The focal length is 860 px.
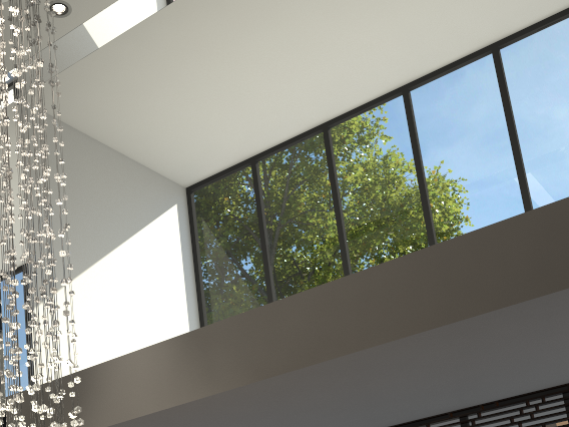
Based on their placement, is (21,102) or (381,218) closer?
(21,102)

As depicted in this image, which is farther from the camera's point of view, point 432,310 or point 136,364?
point 136,364

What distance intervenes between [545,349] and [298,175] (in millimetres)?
3796

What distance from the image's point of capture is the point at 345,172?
863 centimetres

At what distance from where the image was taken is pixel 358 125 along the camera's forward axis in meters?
8.72

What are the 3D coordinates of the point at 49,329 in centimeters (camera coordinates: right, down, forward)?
(-139, 67, 504)

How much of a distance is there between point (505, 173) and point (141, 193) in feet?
11.7

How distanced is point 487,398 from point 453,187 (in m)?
1.99

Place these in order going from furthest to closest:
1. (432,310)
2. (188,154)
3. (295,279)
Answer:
1. (188,154)
2. (295,279)
3. (432,310)

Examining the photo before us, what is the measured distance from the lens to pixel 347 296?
17.8 ft

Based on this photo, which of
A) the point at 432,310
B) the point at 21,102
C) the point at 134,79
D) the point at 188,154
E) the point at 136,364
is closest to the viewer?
the point at 432,310

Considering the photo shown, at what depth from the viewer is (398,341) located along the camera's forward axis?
16.9 ft

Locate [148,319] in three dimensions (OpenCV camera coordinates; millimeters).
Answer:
(-1312, 1007, 8314)

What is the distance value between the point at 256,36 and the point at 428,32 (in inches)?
58.1

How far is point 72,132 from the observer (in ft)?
27.5

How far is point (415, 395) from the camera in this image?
255 inches

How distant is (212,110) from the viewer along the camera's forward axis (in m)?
8.48

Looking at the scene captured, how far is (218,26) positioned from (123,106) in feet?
4.35

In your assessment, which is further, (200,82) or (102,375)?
(200,82)

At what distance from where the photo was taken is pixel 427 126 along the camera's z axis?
27.2 feet

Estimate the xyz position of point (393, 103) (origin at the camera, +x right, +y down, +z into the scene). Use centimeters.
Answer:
(102, -99, 857)

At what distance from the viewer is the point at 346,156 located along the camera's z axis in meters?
8.68

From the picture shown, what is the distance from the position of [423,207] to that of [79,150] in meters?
3.23
